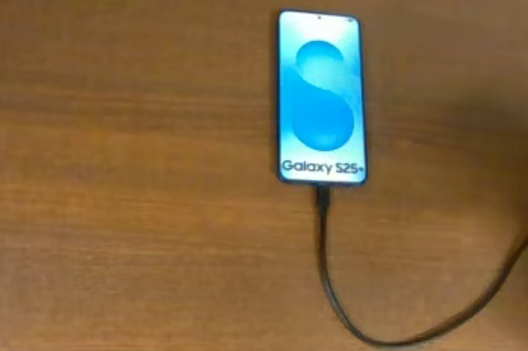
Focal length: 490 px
Query: The phone less wide than 20 cm? (Y/N)
Result: Y
